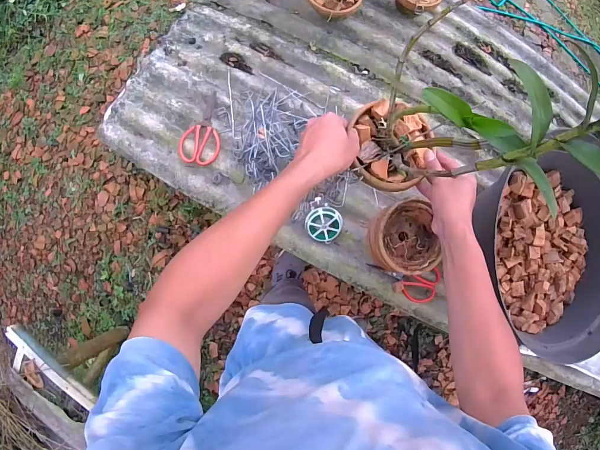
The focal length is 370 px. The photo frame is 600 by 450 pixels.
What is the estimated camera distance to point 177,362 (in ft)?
0.943

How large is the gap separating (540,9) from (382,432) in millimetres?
2244

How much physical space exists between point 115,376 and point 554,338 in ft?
2.652

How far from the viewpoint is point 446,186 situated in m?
0.481

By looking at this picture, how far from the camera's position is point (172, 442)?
217 millimetres

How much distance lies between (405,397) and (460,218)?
0.243m

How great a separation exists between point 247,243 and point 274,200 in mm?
60

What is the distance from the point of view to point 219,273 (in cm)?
37.8

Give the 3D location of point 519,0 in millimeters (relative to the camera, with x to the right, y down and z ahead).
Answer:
(1207, -1226, 1464)

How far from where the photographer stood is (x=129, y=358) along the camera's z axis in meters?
0.284

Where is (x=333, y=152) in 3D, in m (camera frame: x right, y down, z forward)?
(0.043, -0.093, 0.462)

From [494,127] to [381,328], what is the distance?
3.978 ft

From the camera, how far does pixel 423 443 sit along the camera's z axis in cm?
25.5

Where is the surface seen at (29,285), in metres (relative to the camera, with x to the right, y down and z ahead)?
(-1.221, 0.292, 1.307)

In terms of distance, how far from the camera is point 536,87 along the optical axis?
0.854 ft

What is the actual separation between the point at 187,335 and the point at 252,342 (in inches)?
9.75

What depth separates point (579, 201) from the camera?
28.31 inches

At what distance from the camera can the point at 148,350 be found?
0.951ft
